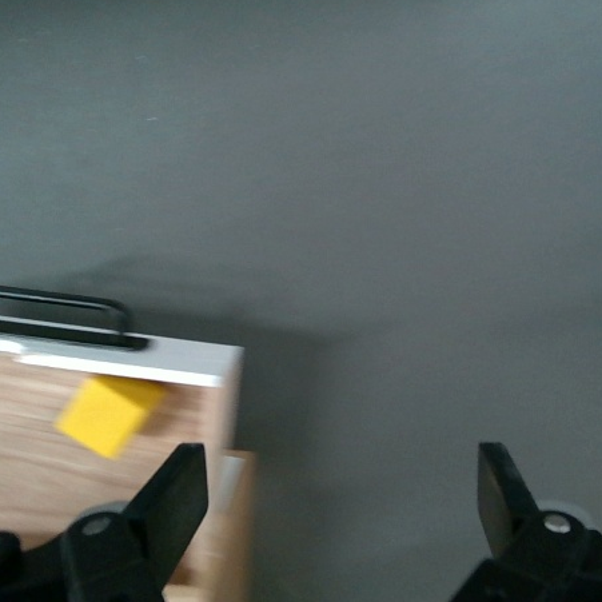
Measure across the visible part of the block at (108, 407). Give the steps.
Physical size ≈ 5.2 cm
Opposite edges: (81, 388), (139, 428)
Size in pixels = √((139 - 81)² + (428 - 388)²) = 70 px
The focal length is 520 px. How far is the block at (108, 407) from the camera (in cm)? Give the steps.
Depth = focal length × physical size / size in pixels = 520 × 5.2 / 70 = 38.6 cm
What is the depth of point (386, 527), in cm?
60.4
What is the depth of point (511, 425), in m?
0.59
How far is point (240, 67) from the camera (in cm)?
48.9
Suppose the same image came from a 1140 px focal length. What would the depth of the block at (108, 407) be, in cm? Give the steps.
Depth = focal length × physical size / size in pixels = 1140 × 5.2 / 70 = 84.7 cm
